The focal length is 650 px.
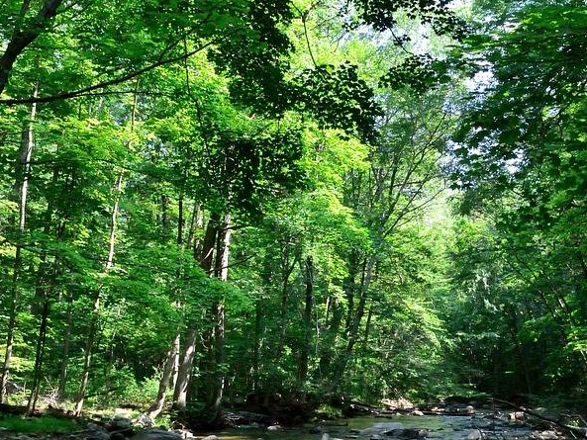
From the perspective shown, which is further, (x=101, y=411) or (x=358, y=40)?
(x=358, y=40)

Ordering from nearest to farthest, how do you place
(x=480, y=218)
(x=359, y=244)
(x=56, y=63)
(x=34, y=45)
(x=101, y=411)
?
1. (x=34, y=45)
2. (x=56, y=63)
3. (x=101, y=411)
4. (x=359, y=244)
5. (x=480, y=218)

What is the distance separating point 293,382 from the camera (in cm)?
2574

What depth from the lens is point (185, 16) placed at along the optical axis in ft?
28.1

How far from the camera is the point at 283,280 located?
86.3ft

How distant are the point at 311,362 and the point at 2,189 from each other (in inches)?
572

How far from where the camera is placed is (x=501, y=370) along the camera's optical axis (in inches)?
1513

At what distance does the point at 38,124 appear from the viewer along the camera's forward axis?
55.6 ft

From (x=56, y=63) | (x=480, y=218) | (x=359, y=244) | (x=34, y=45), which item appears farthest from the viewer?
(x=480, y=218)

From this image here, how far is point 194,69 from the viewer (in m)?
16.3

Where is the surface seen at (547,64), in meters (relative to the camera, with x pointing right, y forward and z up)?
(2.15, 5.25, 1.31)

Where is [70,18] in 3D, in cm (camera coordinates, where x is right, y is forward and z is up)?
(-329, 1038, 305)

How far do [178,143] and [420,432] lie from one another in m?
11.2

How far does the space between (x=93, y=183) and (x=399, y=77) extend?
8.84 meters

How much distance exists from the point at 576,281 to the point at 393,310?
9870 millimetres

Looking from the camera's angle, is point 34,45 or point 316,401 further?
point 316,401

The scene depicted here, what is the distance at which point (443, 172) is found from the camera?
26.5m

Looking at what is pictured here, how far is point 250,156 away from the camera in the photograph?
11287 millimetres

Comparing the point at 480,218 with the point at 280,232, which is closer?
the point at 280,232

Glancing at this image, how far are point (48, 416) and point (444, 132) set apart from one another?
57.4ft

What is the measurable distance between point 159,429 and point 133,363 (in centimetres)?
1594

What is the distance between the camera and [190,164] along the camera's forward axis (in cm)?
1274

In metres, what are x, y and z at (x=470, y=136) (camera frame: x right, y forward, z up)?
(1.80, 6.37, 0.84)
